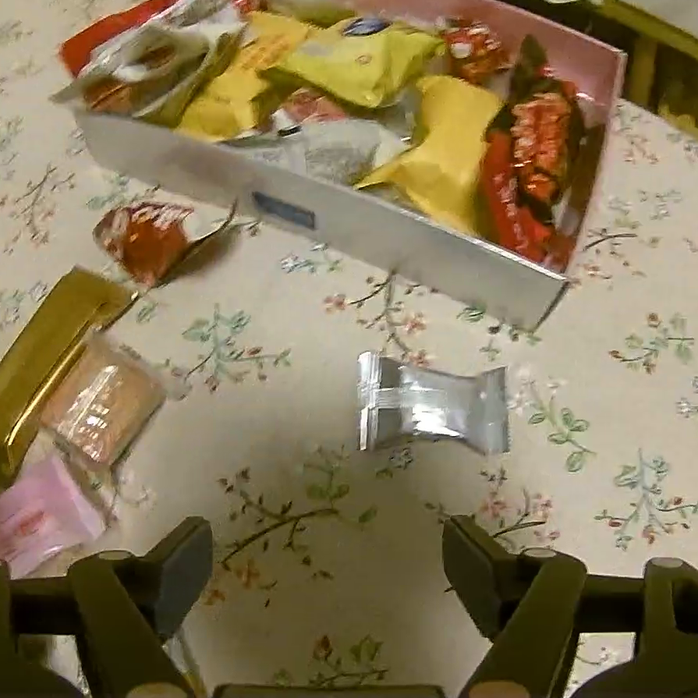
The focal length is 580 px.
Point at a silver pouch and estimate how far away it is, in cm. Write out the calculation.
Pixel: (433, 402)
Edge pixels: (358, 401), (508, 405)
Size in the image = √((508 - 358)² + (405 - 401)²) = 150 px
Actual size ≈ 6.0 cm
Distance = focal length · actual size / size in the image = 580 · 6.0 / 150 = 23.2 cm
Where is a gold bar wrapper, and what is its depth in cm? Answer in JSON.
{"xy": [35, 371], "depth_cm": 23.4}
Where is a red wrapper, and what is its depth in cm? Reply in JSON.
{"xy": [148, 239], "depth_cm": 23.9}
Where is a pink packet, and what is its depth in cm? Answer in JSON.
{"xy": [19, 527], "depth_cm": 19.7}
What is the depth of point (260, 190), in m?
0.25
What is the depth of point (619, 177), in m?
0.29
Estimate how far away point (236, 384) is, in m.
0.24
